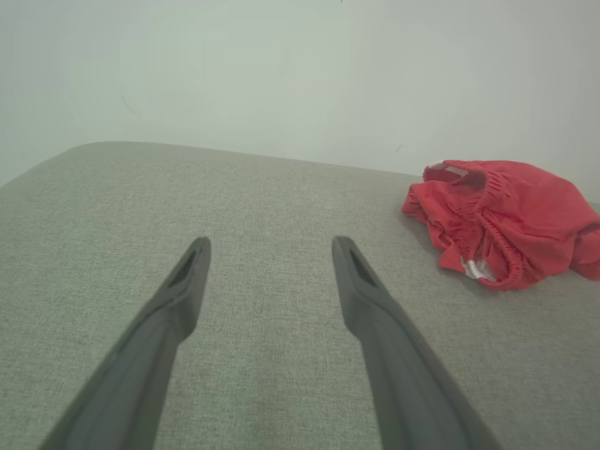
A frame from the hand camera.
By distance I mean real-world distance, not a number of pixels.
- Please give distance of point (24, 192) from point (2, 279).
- 5.5 inches
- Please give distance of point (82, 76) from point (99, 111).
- 2.7 inches
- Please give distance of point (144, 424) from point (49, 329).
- 7.2 inches
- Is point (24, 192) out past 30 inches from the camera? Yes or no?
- No
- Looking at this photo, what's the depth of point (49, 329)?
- 7.0 inches
